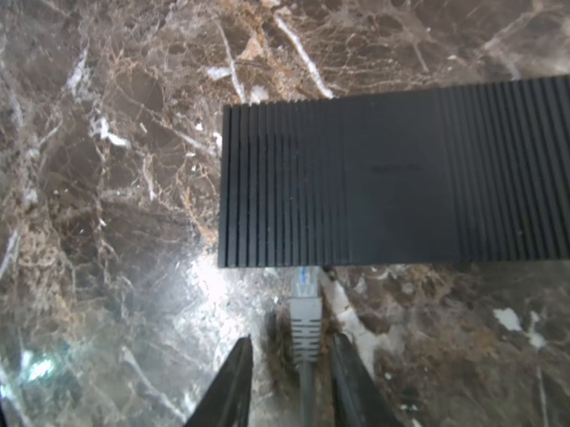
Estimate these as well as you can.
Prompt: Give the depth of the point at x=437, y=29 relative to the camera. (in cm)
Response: 12.8 cm.

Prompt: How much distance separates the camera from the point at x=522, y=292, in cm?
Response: 10.1 cm.

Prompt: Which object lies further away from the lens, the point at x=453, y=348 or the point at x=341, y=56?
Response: The point at x=341, y=56.

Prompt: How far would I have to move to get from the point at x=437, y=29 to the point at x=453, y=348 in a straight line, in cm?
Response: 15.2 cm.

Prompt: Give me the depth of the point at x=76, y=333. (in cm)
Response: 12.5 cm.

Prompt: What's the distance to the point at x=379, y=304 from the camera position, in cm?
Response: 10.8 cm.

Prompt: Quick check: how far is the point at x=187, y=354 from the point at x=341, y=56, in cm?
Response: 16.5 cm.

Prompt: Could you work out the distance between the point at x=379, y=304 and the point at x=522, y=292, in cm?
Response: 6.1 cm.

